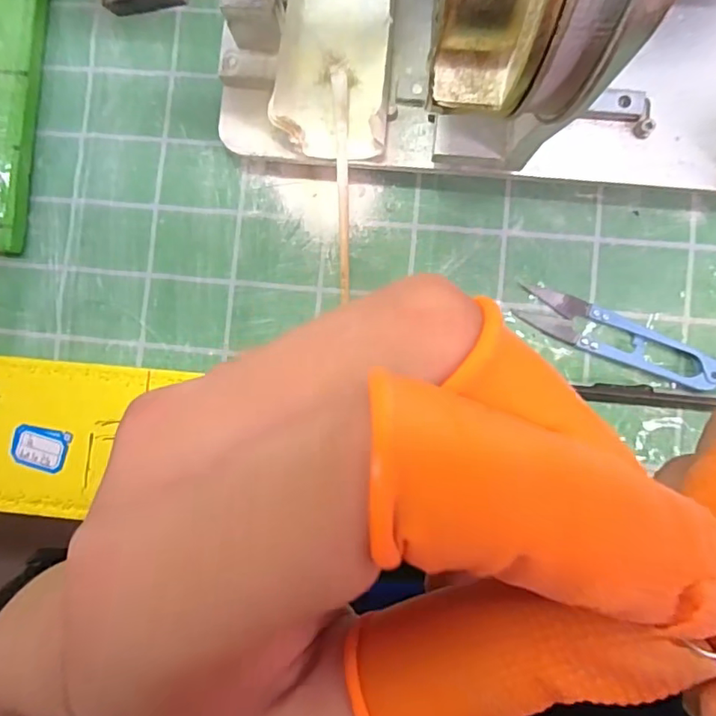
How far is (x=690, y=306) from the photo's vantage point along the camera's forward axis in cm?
28.0

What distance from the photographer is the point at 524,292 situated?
28.2 cm

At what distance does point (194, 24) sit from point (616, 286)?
0.27m

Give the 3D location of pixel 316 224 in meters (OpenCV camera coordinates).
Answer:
(-0.023, -0.074, 0.285)

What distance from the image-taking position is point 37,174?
0.949 ft

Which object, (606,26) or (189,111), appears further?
(189,111)

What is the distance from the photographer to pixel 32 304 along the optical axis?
0.29 metres

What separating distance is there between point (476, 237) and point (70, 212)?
0.743 ft

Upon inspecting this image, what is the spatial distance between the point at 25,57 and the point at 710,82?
361 mm

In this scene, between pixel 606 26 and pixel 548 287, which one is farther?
pixel 548 287

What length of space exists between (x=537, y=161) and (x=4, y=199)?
283mm

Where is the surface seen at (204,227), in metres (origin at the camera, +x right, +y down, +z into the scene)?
(-0.086, -0.073, 0.288)

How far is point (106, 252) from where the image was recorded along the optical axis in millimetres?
288

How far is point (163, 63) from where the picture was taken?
0.940 feet

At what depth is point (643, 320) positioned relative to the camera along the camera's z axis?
11.01 inches

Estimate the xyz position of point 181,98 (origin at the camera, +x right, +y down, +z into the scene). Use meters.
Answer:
(-0.100, -0.148, 0.288)

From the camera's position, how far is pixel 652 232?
279 millimetres

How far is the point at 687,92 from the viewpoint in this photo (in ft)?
0.84

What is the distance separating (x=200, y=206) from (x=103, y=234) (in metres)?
0.06

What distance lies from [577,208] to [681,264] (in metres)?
0.06
